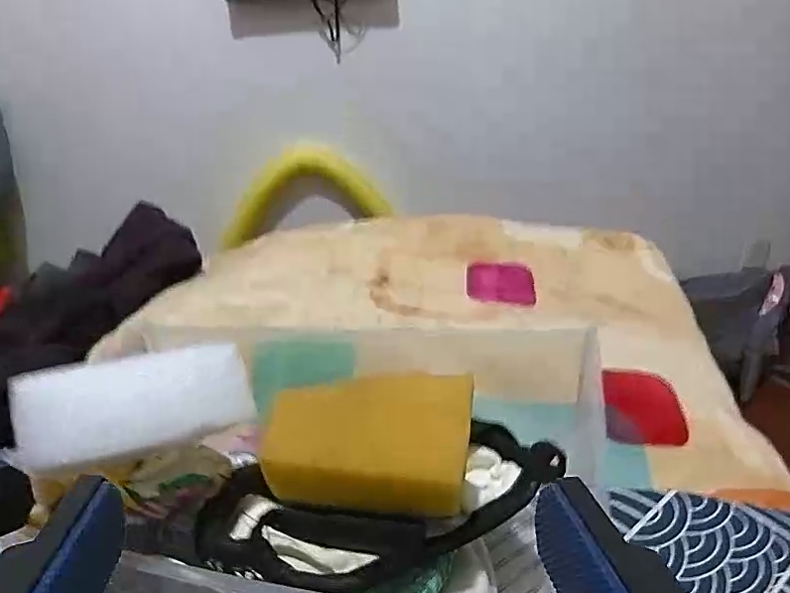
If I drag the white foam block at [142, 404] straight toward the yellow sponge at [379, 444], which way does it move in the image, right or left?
right
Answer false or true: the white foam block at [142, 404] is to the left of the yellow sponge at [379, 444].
true
